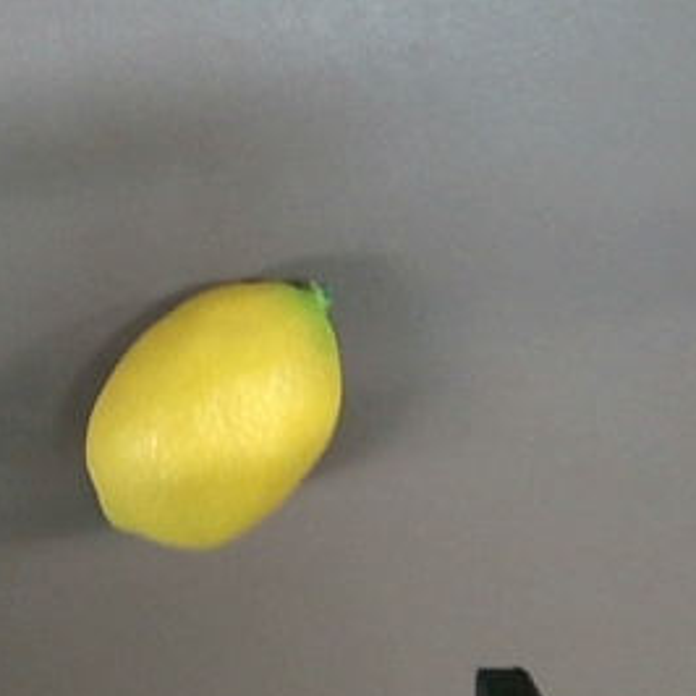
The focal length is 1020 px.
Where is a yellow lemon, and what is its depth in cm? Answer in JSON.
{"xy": [215, 414], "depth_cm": 27.8}
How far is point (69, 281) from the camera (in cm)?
32.4
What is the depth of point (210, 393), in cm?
27.9
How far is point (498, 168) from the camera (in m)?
0.316
